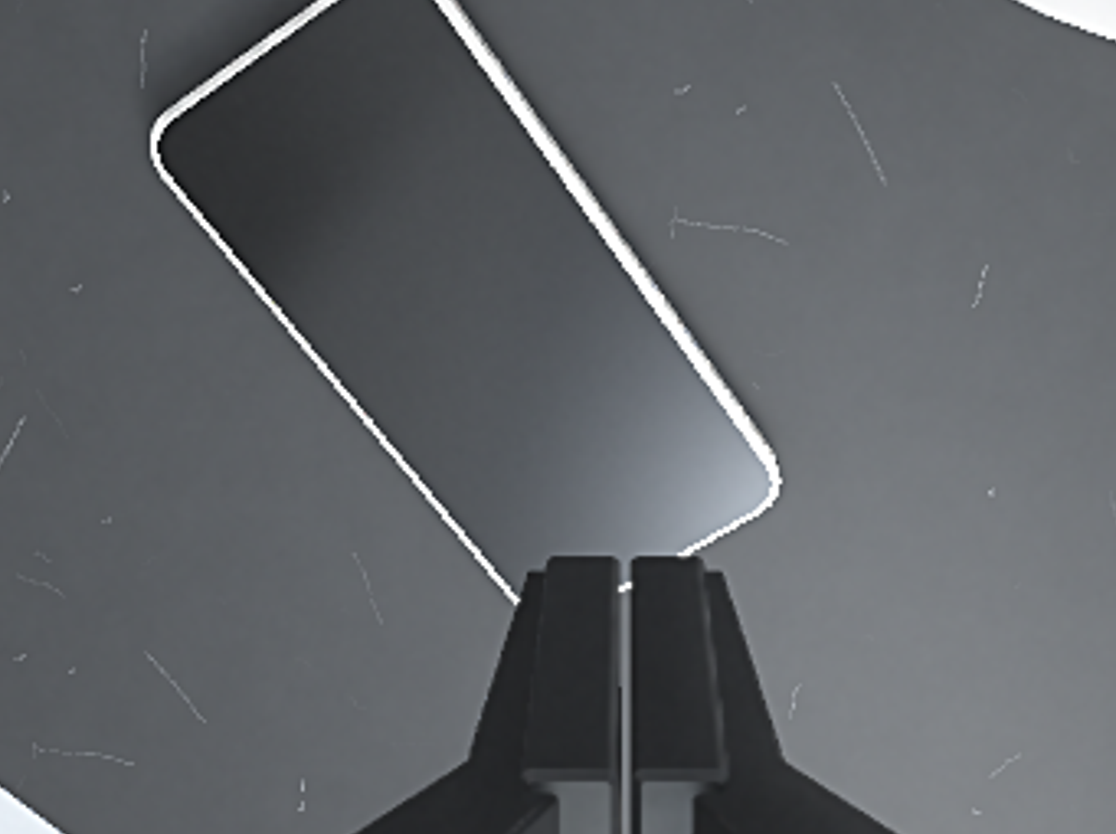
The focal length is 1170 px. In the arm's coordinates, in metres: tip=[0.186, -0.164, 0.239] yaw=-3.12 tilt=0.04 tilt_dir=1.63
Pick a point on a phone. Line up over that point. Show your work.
Phone: at (463, 282)
Spot straight below the gripper: (623, 153)
Offset right in the image ≈ -0.034 m
Offset up in the image ≈ -0.025 m
Image right, in the arm's axes = (cos(yaw), sin(yaw)) = (cos(-3.12), sin(-3.12)) = (-1.000, -0.022)
Image up, in the arm's axes = (-sin(yaw), cos(yaw)) = (0.022, -1.000)
Move = offset right · image right + offset up · image up = -0.034 · (-1.000, -0.022) + (-0.025) · (0.022, -1.000) = (0.033, 0.026) m
Goal = tip + move = (0.186, -0.164) + (0.033, 0.026) = (0.219, -0.138) m
Distance to move = √(0.033² + 0.026²) = 0.042 m
Lined up to begin with (within 0.02 m)? 0.042 ≥ 0.02, so no
